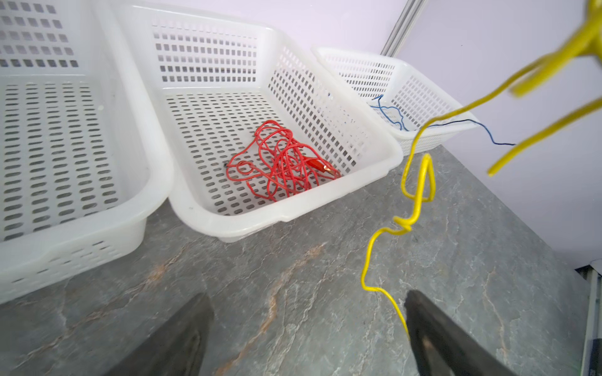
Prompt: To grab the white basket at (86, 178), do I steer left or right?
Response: From what I can see, left.

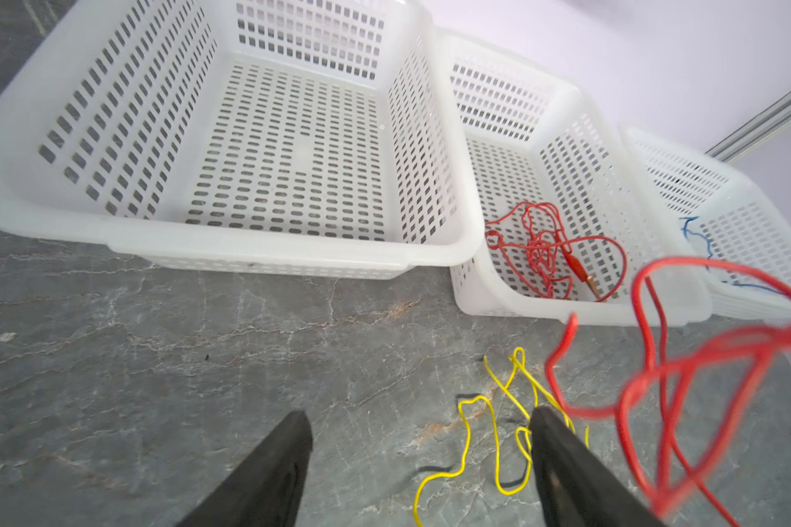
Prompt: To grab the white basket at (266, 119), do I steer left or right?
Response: From what I can see, left.

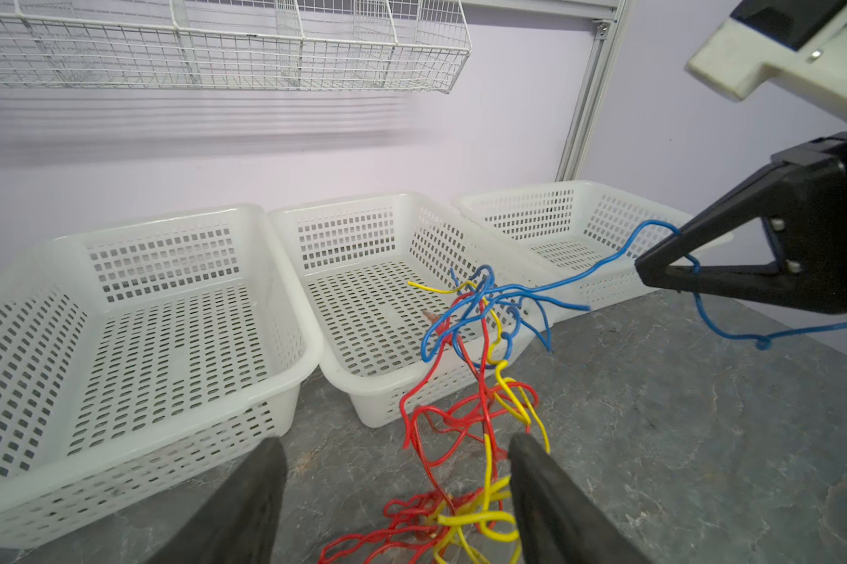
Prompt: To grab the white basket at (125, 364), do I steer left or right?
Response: From what I can see, left.

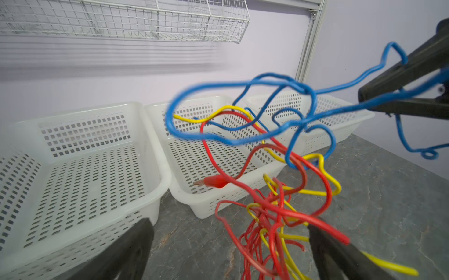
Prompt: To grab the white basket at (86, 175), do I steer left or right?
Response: From what I can see, left.

